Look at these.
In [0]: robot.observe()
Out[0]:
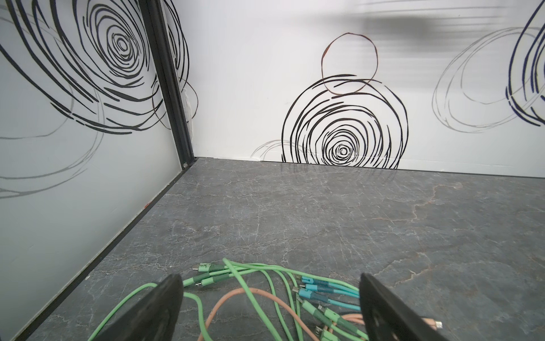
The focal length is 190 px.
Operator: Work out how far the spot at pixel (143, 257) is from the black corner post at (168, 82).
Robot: The spot at pixel (143, 257) and the black corner post at (168, 82) sit about 369 mm from each other.
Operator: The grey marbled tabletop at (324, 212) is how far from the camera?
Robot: Judging by eye, the grey marbled tabletop at (324, 212) is 336 mm from the camera.
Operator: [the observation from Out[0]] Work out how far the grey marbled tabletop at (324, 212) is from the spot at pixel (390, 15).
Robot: Measured point to point, the grey marbled tabletop at (324, 212) and the spot at pixel (390, 15) are 389 mm apart.
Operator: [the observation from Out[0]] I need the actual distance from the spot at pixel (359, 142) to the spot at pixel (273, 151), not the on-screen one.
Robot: Measured point to point, the spot at pixel (359, 142) and the spot at pixel (273, 151) are 229 mm apart.
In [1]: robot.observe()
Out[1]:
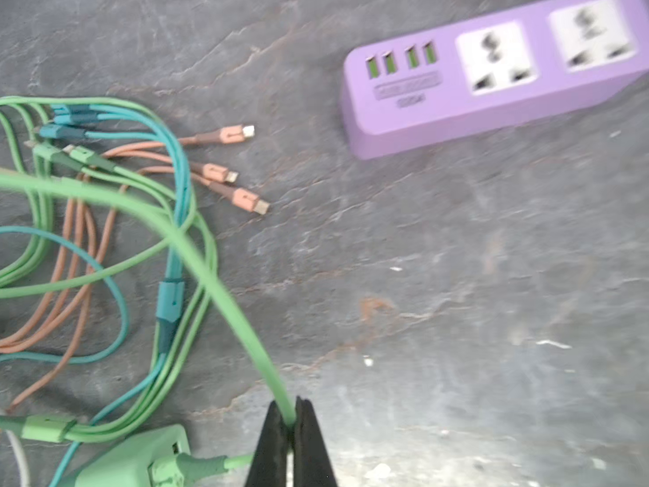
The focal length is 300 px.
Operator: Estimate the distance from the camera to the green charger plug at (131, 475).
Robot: The distance from the camera to the green charger plug at (131, 475) is 118 mm.
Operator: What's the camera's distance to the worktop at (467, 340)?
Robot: The range from the camera to the worktop at (467, 340) is 180 mm.
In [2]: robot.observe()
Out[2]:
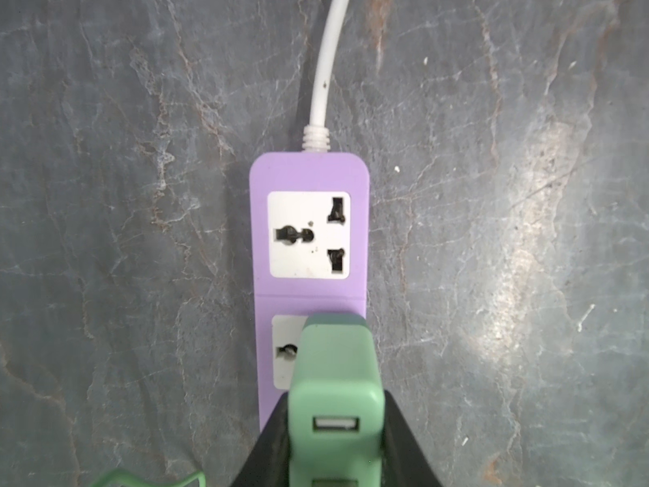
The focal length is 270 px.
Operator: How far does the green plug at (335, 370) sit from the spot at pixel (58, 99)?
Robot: Between the spot at pixel (58, 99) and the green plug at (335, 370), the distance is 186 mm.
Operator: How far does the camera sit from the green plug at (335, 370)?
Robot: The photo places the green plug at (335, 370) at a depth of 76 mm.
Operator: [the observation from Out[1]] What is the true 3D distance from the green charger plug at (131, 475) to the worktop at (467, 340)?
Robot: The Euclidean distance from the green charger plug at (131, 475) to the worktop at (467, 340) measures 178 mm.
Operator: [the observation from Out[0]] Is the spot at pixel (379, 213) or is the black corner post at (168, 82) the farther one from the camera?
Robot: Of the spot at pixel (379, 213) and the black corner post at (168, 82), the camera is farther from the black corner post at (168, 82).
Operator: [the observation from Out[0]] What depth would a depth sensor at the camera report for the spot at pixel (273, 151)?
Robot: The z-distance from the camera to the spot at pixel (273, 151) is 534 mm.
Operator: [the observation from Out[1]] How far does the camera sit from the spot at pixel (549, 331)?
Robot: The z-distance from the camera to the spot at pixel (549, 331) is 182 mm.
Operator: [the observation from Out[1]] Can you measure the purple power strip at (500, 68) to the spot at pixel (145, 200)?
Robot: The Euclidean distance from the purple power strip at (500, 68) to the spot at pixel (145, 200) measures 220 mm.
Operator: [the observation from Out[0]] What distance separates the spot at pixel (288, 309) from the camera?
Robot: Relative to the camera, the spot at pixel (288, 309) sits at a depth of 199 mm.
